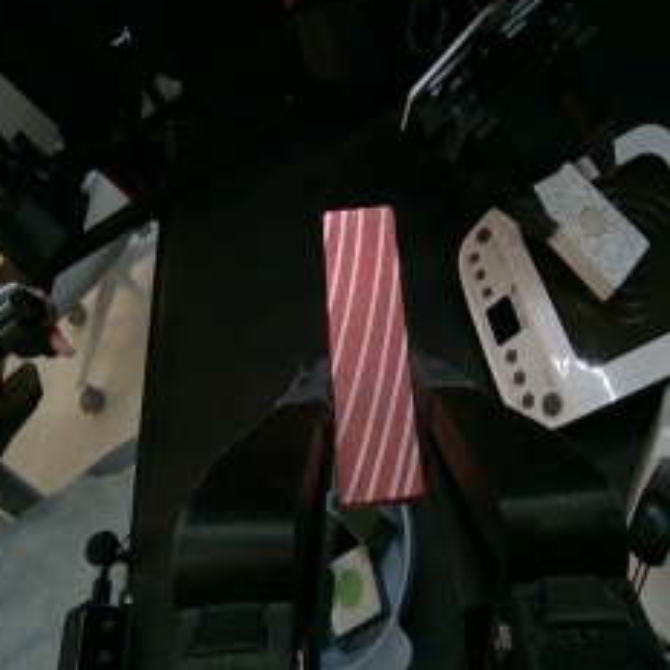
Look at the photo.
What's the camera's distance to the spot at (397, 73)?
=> About 522 mm
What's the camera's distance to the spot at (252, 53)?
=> About 630 mm
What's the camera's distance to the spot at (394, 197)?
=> About 491 mm
